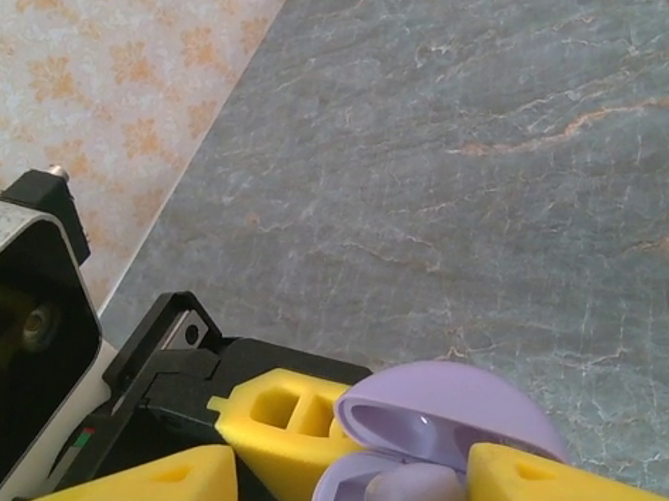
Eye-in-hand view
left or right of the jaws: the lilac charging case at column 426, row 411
Right
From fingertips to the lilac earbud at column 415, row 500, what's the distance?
12 mm
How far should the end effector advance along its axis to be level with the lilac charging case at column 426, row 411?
12 mm
